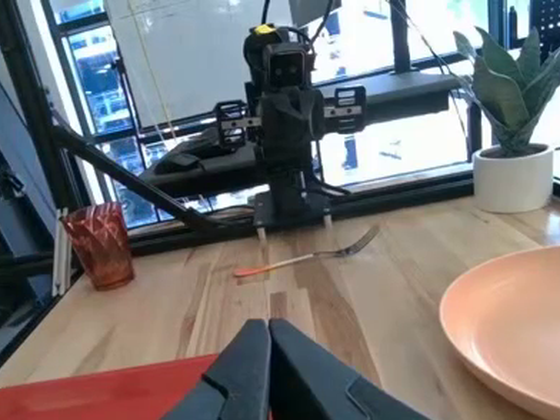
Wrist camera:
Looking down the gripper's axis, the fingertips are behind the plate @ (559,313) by 10.4 inches.
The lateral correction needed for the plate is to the right.
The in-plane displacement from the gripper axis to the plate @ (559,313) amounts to 11.0 inches right and 5.2 inches down.
